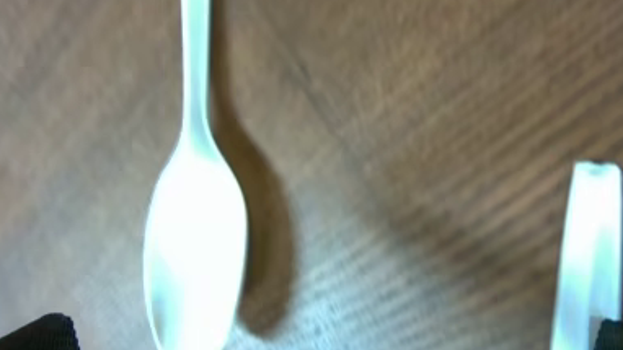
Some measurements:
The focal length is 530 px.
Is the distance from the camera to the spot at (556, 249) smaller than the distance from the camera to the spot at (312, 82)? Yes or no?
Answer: Yes
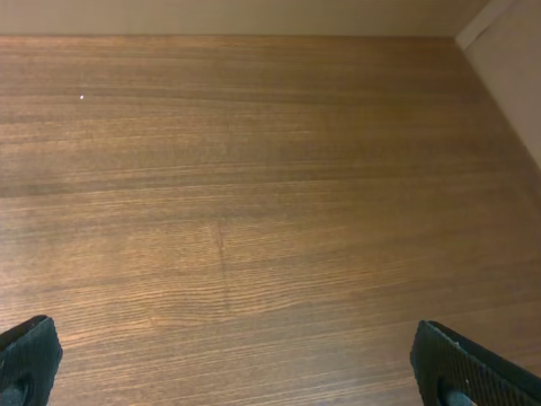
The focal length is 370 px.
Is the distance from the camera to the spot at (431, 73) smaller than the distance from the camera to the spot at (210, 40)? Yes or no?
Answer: No
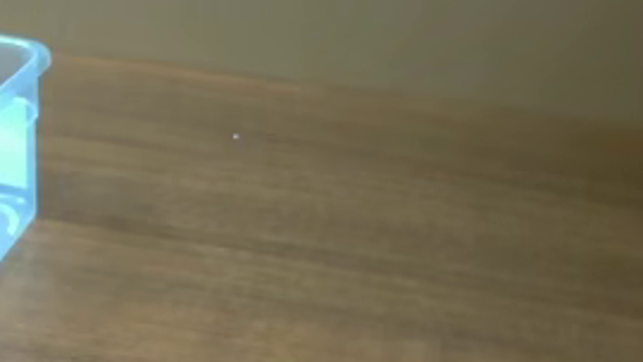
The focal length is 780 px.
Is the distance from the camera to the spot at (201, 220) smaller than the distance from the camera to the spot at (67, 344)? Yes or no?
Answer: No
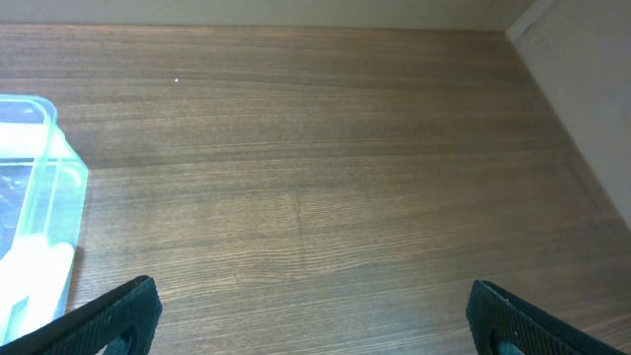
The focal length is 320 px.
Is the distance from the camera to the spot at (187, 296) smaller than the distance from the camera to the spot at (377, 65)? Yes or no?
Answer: Yes
